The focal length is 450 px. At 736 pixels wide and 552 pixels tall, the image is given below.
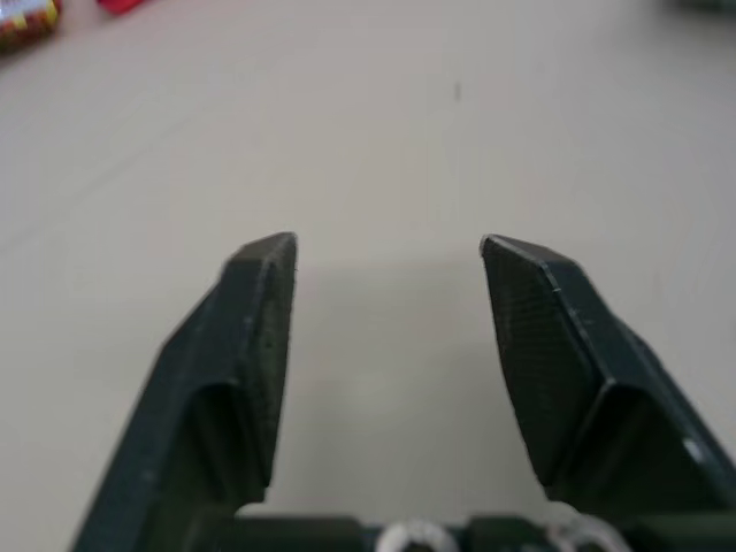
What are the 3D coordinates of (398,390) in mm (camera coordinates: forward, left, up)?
(97, -7, -25)

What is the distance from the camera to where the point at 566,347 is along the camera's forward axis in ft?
0.206

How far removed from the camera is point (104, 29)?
419 millimetres

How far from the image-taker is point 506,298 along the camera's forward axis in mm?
85

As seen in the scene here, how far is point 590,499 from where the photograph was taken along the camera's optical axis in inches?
2.55

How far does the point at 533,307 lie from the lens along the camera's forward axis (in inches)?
2.86

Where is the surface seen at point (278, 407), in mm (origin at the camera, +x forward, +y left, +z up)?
(75, 15, -22)

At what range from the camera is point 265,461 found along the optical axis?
6.7cm

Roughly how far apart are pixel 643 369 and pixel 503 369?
28 millimetres

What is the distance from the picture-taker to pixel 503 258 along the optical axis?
86 mm

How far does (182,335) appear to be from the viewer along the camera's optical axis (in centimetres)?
6.5

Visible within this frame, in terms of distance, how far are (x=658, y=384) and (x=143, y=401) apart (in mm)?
68

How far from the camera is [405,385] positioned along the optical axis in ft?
0.320

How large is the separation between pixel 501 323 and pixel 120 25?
0.479m

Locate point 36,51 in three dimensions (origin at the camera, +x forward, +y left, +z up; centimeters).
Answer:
(41.7, 30.6, 20.7)
